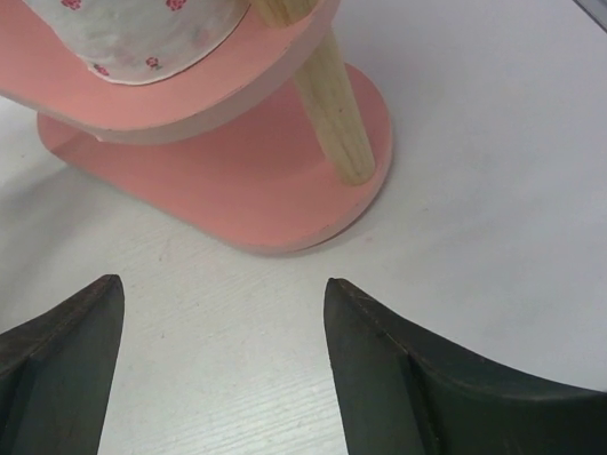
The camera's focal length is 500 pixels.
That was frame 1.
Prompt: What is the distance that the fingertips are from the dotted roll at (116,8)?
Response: 12.7 centimeters

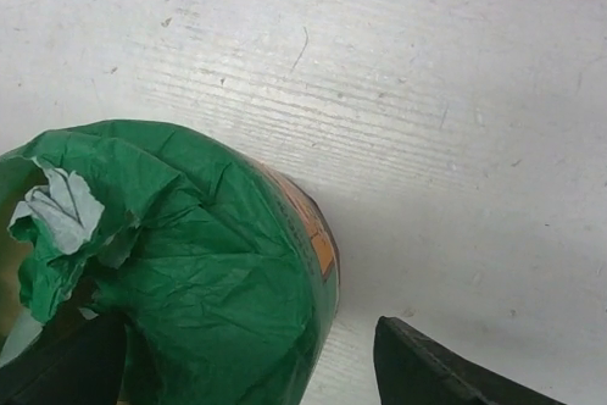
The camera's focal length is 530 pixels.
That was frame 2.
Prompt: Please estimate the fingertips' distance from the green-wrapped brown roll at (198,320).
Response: 2.7 centimeters

